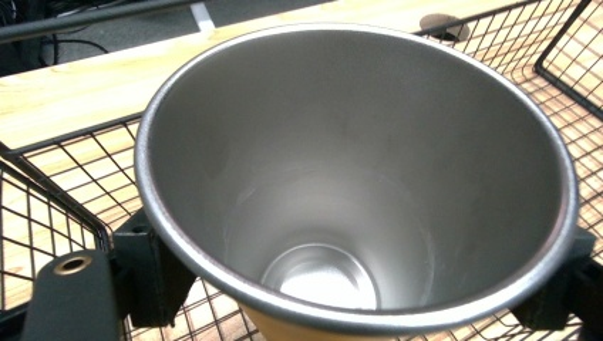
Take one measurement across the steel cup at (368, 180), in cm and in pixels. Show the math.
Actual size ≈ 7.1 cm
Edges: (138, 180), (575, 180)
Apparent size = 575 - 138 = 437 px
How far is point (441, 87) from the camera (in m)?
0.081
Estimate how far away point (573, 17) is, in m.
0.239
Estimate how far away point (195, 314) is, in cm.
15.8
